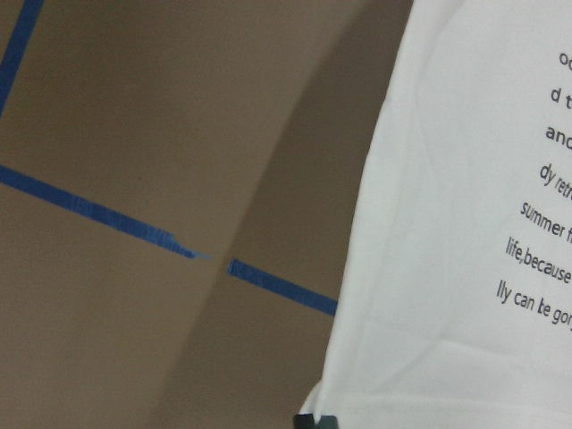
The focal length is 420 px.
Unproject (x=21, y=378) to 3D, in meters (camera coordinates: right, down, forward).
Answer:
(-0.163, 0.099, 0.254)

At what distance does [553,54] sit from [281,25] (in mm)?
159

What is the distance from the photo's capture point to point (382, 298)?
0.715 ft

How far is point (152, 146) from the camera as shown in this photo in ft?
0.799

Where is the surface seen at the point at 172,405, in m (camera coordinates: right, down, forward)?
(-0.071, 0.117, 0.258)

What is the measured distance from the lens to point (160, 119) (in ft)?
0.795

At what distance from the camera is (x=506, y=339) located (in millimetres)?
244

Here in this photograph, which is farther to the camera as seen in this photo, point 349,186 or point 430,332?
point 349,186

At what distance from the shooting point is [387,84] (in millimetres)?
246

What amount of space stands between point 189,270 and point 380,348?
0.388 feet

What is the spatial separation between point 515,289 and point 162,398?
8.82 inches

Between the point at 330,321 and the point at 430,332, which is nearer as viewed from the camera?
the point at 430,332

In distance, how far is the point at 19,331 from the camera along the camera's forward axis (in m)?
0.251

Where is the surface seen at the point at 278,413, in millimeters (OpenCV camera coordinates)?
(-5, 124, 263)

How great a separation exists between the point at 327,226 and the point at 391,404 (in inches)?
4.08

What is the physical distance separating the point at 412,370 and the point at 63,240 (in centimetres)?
21.3

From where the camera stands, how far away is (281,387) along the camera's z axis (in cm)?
26.0

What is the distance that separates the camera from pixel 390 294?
219 millimetres

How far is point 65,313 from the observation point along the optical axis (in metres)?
0.251

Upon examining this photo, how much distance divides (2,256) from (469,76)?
0.961 feet

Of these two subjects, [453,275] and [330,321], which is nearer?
[453,275]
